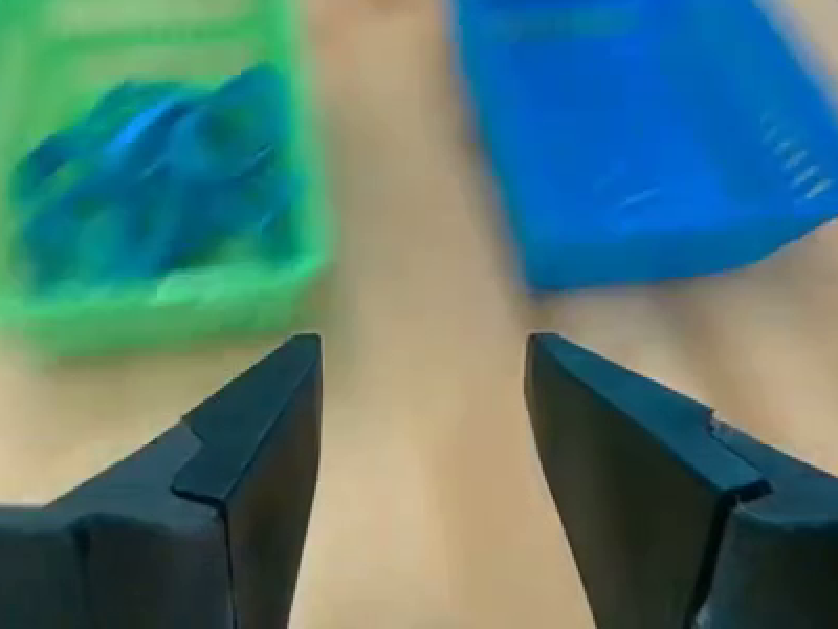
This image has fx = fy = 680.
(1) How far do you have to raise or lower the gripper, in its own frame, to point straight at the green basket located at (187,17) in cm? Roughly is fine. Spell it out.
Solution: up by five centimetres
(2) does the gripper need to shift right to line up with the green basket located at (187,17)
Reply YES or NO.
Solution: NO
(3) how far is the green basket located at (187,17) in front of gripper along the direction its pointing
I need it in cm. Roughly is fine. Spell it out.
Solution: nineteen centimetres
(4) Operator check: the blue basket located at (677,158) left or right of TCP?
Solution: right
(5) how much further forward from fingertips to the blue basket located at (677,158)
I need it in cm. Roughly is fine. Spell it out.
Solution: eighteen centimetres
